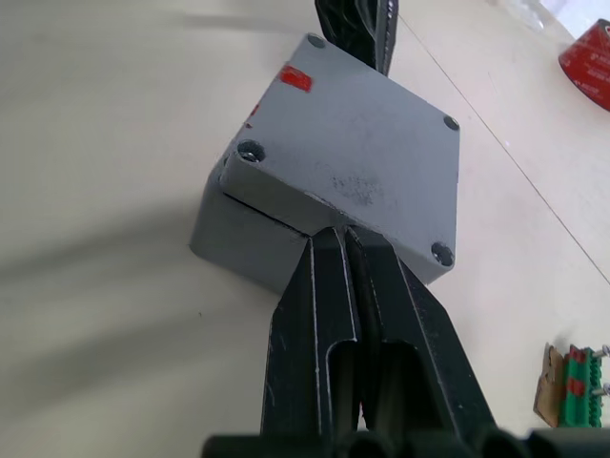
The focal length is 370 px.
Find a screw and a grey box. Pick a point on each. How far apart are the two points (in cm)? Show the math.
Screw: pixel (312, 38), depth ≈ 14.4 cm
Grey box: pixel (337, 147), depth ≈ 11.5 cm
Difference in the image plane ≈ 4.9 cm
Depth difference = 14.4 − 11.5 = 2.9 cm
Straight-line distance = √(difference in the image plane² + depth difference²) = √(4.9² + 2.9²) = 5.7 cm
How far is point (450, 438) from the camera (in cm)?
5.4
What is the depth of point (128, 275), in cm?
12.3
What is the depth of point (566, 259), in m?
0.248
